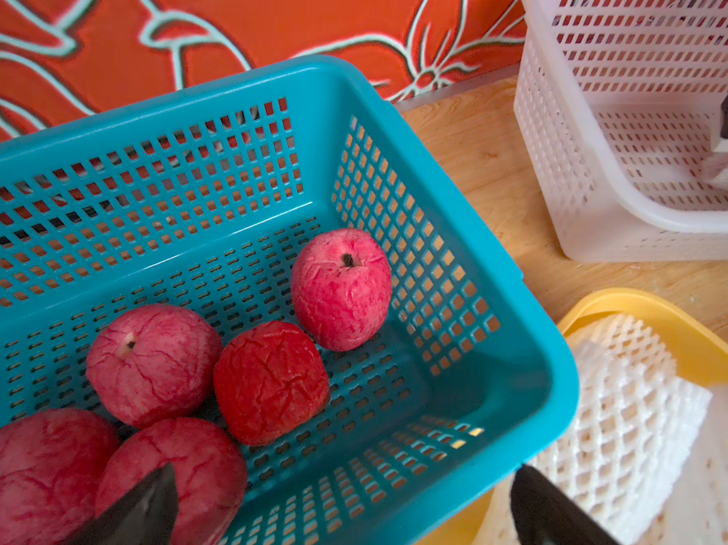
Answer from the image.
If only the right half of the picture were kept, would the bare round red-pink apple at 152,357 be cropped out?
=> Yes.
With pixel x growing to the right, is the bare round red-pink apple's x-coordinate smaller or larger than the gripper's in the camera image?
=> Smaller.
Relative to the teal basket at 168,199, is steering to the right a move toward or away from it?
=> Away from.
